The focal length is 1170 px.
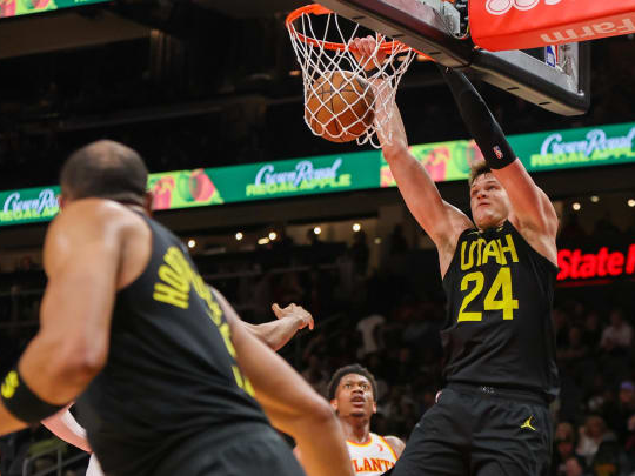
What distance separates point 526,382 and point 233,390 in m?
2.25

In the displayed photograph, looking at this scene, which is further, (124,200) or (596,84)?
(596,84)

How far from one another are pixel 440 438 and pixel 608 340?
39.5ft

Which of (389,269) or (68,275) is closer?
(68,275)

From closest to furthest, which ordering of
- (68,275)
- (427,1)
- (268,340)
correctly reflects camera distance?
(68,275)
(268,340)
(427,1)

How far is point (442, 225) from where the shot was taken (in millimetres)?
5128

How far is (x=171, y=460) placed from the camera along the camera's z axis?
2.53 metres

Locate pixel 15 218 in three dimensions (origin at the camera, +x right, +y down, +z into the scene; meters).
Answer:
(-5.07, -0.34, 19.83)

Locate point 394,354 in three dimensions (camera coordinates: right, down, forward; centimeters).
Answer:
(114, 173, 1735)

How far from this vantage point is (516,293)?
4724 millimetres

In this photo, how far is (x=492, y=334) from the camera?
4.66 metres

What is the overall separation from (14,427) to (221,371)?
0.46 meters

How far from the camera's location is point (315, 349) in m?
18.3

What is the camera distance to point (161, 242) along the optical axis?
2604 mm

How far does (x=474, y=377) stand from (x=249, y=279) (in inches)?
625

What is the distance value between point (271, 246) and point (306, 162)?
10.7 feet

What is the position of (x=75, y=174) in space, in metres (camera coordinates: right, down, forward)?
(-0.55, -0.14, 2.66)

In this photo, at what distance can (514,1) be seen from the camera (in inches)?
208

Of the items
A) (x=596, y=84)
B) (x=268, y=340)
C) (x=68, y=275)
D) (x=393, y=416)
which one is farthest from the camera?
(x=596, y=84)

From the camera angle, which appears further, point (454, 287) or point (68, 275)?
point (454, 287)

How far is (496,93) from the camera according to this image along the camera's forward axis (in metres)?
18.6

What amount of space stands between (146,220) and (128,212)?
53 mm

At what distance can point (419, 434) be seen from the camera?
184 inches
